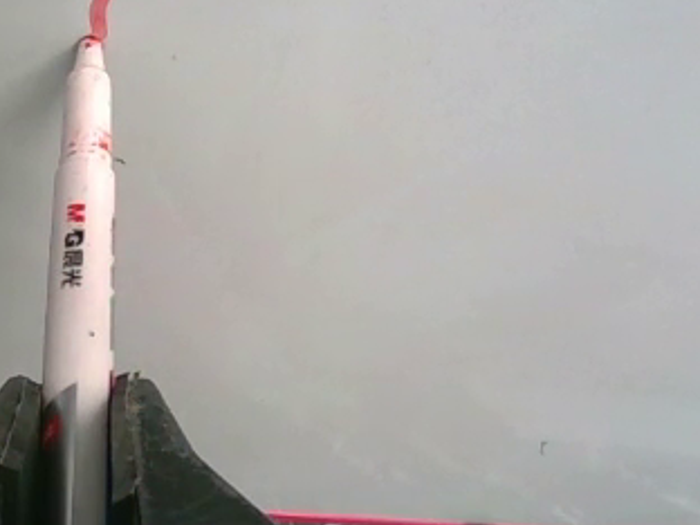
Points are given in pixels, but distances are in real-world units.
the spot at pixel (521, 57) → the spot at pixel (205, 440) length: 16 cm.
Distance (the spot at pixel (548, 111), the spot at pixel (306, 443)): 14 cm.
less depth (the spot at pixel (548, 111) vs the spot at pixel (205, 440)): The spot at pixel (548, 111).
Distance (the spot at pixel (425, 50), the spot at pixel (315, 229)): 5 cm.
